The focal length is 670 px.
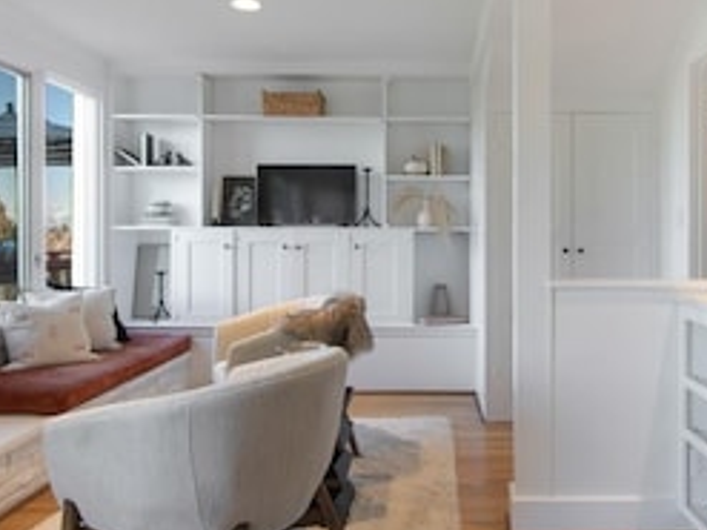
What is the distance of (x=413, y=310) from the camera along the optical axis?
4.85 metres

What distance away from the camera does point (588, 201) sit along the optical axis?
4.49 metres

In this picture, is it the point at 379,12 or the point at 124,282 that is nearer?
the point at 379,12

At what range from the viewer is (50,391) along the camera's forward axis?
324 centimetres

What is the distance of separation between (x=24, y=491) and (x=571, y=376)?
2320 millimetres

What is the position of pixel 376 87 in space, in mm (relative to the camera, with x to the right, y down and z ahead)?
(210, -1349, 4984)

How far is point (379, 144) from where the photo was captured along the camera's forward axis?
4964 mm

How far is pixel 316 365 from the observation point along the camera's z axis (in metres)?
1.78

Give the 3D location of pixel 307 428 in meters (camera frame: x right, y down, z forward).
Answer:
(-0.10, 0.42, 1.78)

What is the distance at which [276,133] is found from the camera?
5.06m

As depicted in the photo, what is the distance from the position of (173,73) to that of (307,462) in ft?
12.9

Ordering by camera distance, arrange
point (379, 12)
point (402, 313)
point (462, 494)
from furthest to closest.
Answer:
1. point (402, 313)
2. point (379, 12)
3. point (462, 494)

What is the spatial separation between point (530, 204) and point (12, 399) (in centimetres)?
247

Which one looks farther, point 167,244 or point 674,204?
point 167,244

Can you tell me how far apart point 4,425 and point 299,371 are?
2.01 meters

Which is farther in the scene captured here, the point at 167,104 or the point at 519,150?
the point at 167,104

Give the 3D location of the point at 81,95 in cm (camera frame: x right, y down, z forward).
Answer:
(-180, -117, 474)

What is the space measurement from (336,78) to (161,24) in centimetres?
141

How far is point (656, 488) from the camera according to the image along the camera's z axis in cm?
244

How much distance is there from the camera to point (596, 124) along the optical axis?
4.44 metres

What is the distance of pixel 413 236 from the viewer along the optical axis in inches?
186

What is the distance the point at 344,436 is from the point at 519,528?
87 centimetres

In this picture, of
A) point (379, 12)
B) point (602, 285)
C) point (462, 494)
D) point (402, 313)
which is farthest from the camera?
point (402, 313)
